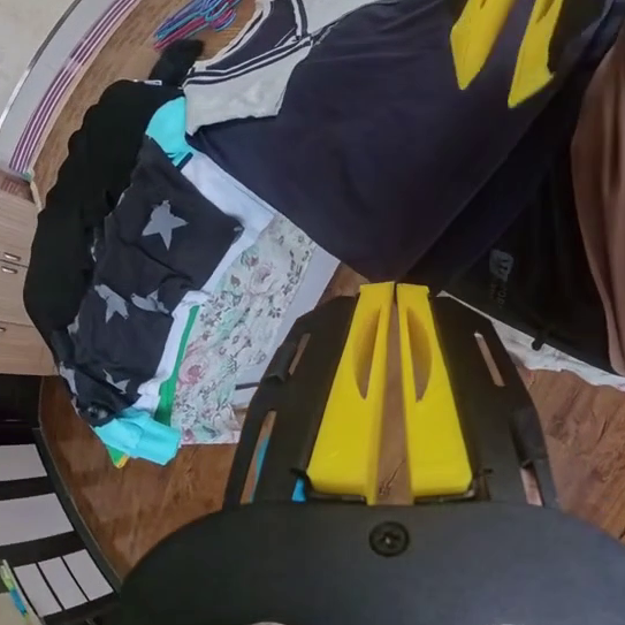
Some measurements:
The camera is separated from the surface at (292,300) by 33 in.
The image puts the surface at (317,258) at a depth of 35 in.
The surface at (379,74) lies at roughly 15 in from the camera.
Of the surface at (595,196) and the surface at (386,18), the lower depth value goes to the surface at (595,196).
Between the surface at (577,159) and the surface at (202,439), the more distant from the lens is the surface at (202,439).
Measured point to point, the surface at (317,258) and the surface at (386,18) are 24 in apart.
